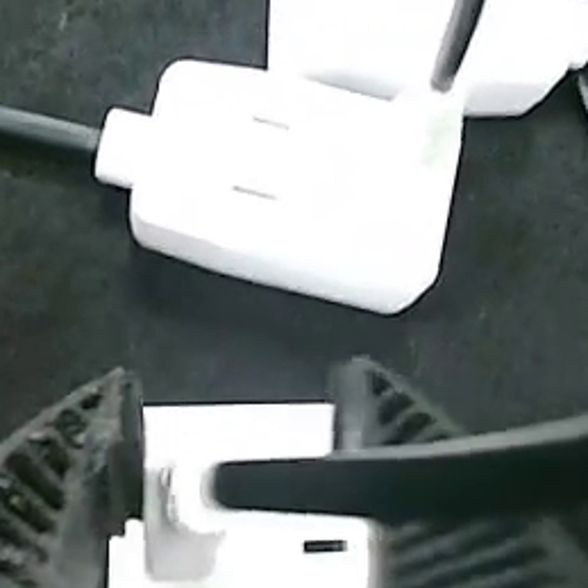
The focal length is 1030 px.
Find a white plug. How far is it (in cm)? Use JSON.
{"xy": [284, 182], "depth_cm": 15.6}
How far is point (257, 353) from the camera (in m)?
0.170
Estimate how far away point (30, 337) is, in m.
0.167
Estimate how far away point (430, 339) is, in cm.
17.4
